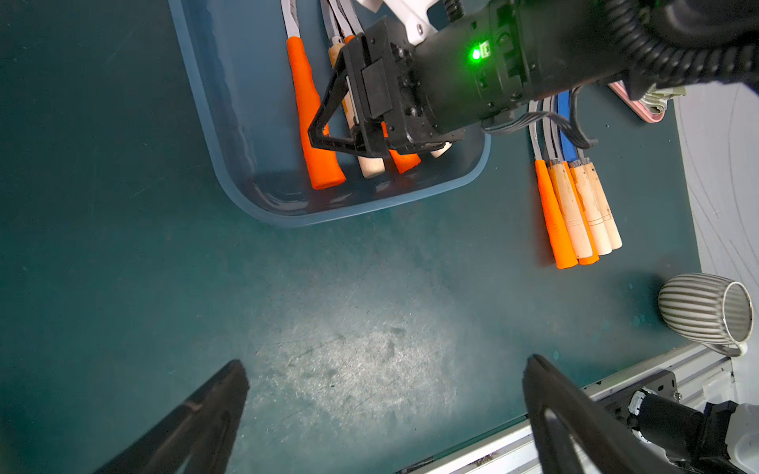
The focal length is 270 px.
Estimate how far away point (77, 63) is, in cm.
21.4
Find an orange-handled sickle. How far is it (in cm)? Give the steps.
Pixel: (565, 257)
Edge pixels: (535, 167), (568, 267)
Size in the image = √((568 - 535)² + (267 - 167)²) = 105 px
Real size ≈ 13.9 cm
Distance from the camera = focal length × real size / size in the image = 270 × 13.9 / 105 = 35.7 cm
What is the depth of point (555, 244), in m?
0.370
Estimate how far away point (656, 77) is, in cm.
10.3
